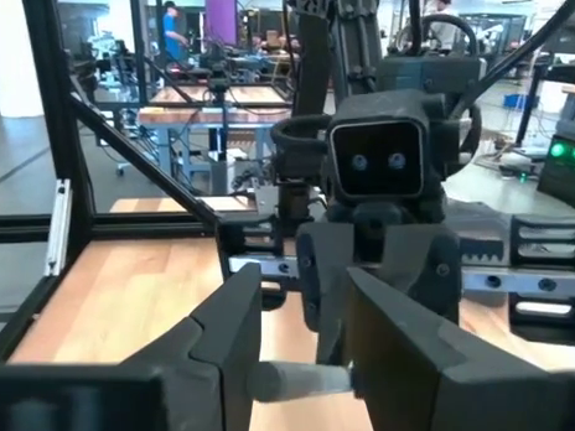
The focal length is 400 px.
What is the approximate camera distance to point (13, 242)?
62.6cm

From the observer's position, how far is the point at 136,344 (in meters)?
0.433

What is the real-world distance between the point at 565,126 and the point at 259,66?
2.519 meters

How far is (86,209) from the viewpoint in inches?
24.65

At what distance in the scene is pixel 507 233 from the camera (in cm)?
19.5

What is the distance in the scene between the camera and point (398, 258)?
0.595ft

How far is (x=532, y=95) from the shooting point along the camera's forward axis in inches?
148.82

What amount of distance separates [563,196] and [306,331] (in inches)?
137.23

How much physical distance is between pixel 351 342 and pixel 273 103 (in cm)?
202.1

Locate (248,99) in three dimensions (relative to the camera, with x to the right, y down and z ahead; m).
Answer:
(-0.210, -0.615, 2.117)

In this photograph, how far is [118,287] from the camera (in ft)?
1.734

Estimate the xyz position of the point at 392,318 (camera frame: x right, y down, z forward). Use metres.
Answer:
(0.019, 0.019, 0.076)

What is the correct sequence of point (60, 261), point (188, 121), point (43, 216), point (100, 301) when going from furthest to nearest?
point (188, 121) → point (43, 216) → point (60, 261) → point (100, 301)

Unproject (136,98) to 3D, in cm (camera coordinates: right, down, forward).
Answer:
(-84.7, -65.8, 220.4)

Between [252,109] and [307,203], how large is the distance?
4.325 feet

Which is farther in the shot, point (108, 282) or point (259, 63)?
point (259, 63)

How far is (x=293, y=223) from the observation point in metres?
0.682

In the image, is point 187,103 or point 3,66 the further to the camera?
point 3,66

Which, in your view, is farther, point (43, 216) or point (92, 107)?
point (43, 216)

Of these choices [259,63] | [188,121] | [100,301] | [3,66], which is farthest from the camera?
[3,66]

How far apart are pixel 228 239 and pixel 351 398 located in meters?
0.233

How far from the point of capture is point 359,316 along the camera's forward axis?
0.298 ft
